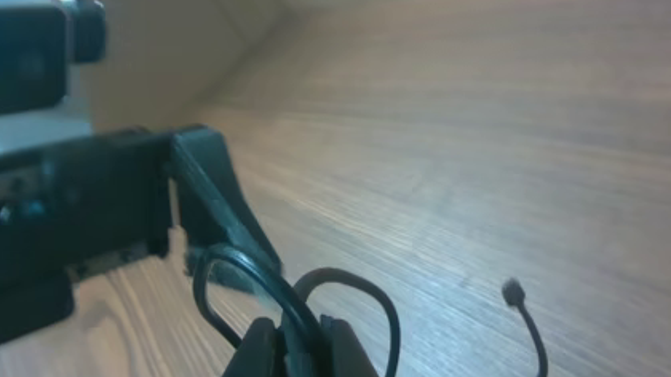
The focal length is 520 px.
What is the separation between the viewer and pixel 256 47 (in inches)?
39.13

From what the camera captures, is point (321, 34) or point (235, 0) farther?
point (235, 0)

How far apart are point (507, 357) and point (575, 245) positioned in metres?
0.091

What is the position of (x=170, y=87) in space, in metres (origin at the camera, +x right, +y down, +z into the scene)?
(-0.308, -0.188, 0.935)

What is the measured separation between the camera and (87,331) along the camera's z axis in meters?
0.629

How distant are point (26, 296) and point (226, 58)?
842 mm

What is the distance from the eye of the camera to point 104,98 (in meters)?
0.880

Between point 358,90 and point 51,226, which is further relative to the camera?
point 358,90

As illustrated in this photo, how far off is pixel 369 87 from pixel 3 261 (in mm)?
519

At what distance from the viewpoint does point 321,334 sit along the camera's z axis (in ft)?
0.296

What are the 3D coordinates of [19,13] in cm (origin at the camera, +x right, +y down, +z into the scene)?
(-10.2, -5.6, 15.7)

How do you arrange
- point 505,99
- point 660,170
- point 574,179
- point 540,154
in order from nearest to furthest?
point 660,170
point 574,179
point 540,154
point 505,99

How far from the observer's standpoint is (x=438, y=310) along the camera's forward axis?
38.7cm

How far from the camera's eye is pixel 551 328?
33.6cm

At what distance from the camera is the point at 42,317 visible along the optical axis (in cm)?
20.0

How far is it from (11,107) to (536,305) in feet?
1.046

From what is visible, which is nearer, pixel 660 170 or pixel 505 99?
pixel 660 170

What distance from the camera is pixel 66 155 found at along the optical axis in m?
0.194

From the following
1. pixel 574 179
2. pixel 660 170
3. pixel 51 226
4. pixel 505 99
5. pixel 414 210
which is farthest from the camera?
pixel 505 99

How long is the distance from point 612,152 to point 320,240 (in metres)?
0.261

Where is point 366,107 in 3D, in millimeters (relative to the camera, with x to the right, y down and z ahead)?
(37, -98, 625)

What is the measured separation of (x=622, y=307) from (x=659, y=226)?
62 millimetres

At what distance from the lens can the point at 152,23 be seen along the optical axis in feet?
2.932
